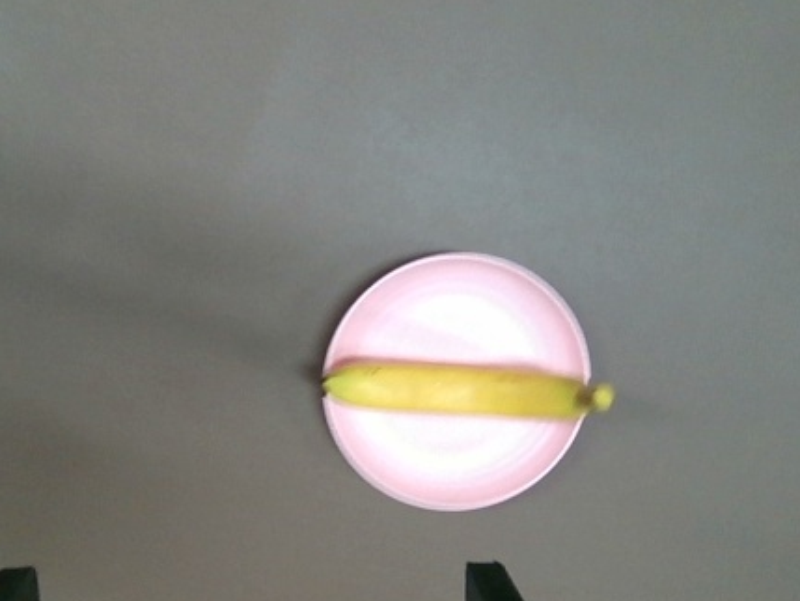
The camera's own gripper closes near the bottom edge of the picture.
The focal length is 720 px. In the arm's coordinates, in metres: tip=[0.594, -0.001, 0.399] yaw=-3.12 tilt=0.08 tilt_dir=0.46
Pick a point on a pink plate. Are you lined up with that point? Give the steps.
Pink plate: at (455, 469)
Spot straight below the gripper: (318, 311)
Error right in the picture ≈ 0.108 m
Error up in the picture ≈ -0.127 m
Picture right, in the arm's axes = (cos(yaw), sin(yaw)) = (cos(-3.12), sin(-3.12)) = (-1.000, -0.022)
Picture up, in the arm's axes = (-sin(yaw), cos(yaw)) = (0.022, -1.000)
Move = error right * picture right + error up * picture up = 0.108 * (-1.000, -0.022) + (-0.127) * (0.022, -1.000) = (-0.111, 0.125) m
Goal = tip + move = (0.594, -0.001) + (-0.111, 0.125) = (0.483, 0.124) m
Distance to move = sqrt((-0.111)^2 + 0.125^2) = 0.167 m
Lined up (within 0.02 m)? 0.167 >= 0.02, so no
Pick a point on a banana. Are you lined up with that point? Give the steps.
Banana: at (455, 392)
Spot straight below the gripper: (318, 311)
Error right in the picture ≈ 0.103 m
Error up in the picture ≈ -0.056 m
Picture right, in the arm's axes = (cos(yaw), sin(yaw)) = (cos(-3.12), sin(-3.12)) = (-1.000, -0.022)
Picture up, in the arm's axes = (-sin(yaw), cos(yaw)) = (0.022, -1.000)
Move = error right * picture right + error up * picture up = 0.103 * (-1.000, -0.022) + (-0.056) * (0.022, -1.000) = (-0.104, 0.054) m
Goal = tip + move = (0.594, -0.001) + (-0.104, 0.054) = (0.490, 0.053) m
Distance to move = sqrt((-0.104)^2 + 0.054^2) = 0.117 m
Lined up (within 0.02 m)? 0.117 >= 0.02, so no
